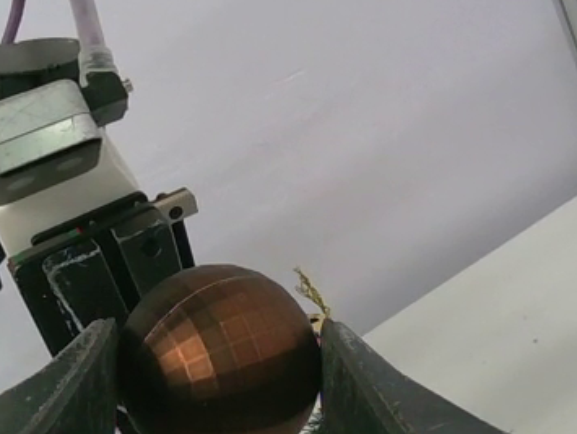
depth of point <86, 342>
about 4.8 inches
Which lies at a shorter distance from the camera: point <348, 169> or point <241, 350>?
point <241, 350>
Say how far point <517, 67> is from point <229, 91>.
about 14.2 inches
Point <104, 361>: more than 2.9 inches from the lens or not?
yes
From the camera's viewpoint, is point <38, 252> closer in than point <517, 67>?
yes
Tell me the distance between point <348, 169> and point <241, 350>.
about 27.3 inches
